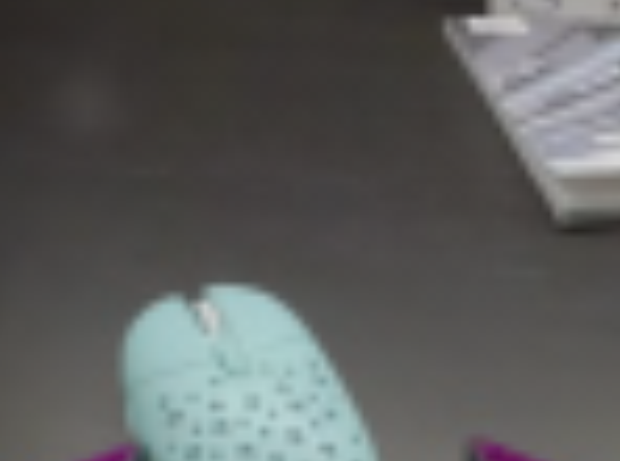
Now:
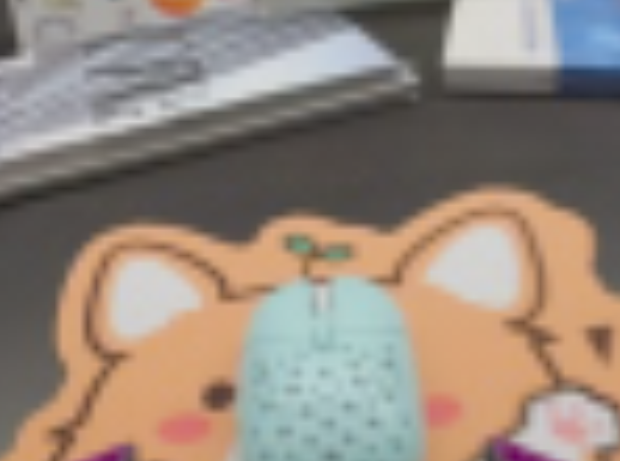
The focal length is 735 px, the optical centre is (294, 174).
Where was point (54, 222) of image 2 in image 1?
out of view
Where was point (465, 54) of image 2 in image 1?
out of view
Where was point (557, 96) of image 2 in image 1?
out of view
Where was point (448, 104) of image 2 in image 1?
out of view
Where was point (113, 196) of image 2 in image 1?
out of view
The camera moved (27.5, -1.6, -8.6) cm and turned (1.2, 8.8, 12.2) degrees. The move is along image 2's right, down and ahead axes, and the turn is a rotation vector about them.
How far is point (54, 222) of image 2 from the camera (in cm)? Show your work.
Same point in image 1: out of view, so can't triangulate
Depth ≈ 38.5 cm
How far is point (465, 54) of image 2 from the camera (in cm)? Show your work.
Same point in image 1: out of view, so can't triangulate
Depth ≈ 45.8 cm
